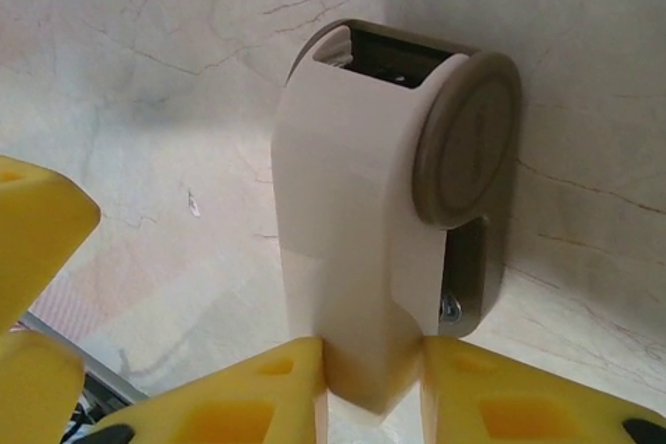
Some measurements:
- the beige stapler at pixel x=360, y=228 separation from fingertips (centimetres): 3
